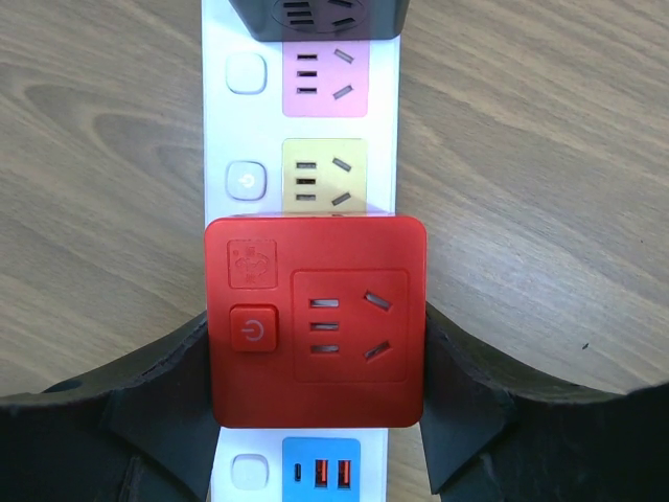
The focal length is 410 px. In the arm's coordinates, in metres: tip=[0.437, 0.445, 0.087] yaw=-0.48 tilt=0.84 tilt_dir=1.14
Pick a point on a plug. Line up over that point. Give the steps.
Plug: pixel (317, 298)
Spot straight below the gripper: (322, 307)
Offset right in the image ≈ 0.003 m
Offset up in the image ≈ 0.008 m
Image right, in the arm's axes = (cos(yaw), sin(yaw)) = (cos(-0.48), sin(-0.48)) = (0.887, -0.462)
Image up, in the arm's axes = (-sin(yaw), cos(yaw)) = (0.462, 0.887)
Move = offset right * image right + offset up * image up = 0.003 * (0.887, -0.462) + 0.008 * (0.462, 0.887) = (0.006, 0.006) m
Target = tip + move = (0.437, 0.445) + (0.006, 0.006) = (0.443, 0.451) m
Distance to move = sqrt(0.006^2 + 0.006^2) = 0.008 m
Lined up already (within 0.02 m)? 0.008 < 0.02, so yes
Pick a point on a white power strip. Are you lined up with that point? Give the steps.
White power strip: pixel (247, 126)
Spot straight below the gripper: (322, 307)
Offset right in the image ≈ -0.029 m
Offset up in the image ≈ 0.069 m
Image right, in the arm's axes = (cos(yaw), sin(yaw)) = (cos(-0.48), sin(-0.48)) = (0.887, -0.462)
Image up, in the arm's axes = (-sin(yaw), cos(yaw)) = (0.462, 0.887)
Move = offset right * image right + offset up * image up = -0.029 * (0.887, -0.462) + 0.069 * (0.462, 0.887) = (0.006, 0.075) m
Target = tip + move = (0.437, 0.445) + (0.006, 0.075) = (0.443, 0.520) m
Distance to move = sqrt(0.006^2 + 0.075^2) = 0.075 m
Lined up (within 0.02 m)? 0.075 >= 0.02, so no
